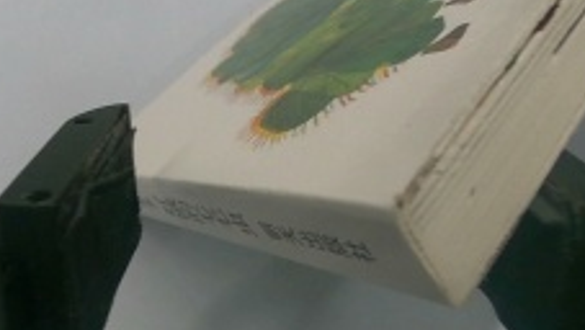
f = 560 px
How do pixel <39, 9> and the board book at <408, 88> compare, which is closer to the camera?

The board book at <408, 88>.

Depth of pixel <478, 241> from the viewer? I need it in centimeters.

7.6 centimeters.

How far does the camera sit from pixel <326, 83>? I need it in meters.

0.107 meters.

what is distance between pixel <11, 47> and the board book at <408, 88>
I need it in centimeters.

16.1 centimeters.

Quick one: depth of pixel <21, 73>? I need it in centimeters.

18.7 centimeters.

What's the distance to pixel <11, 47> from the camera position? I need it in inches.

7.6 inches.

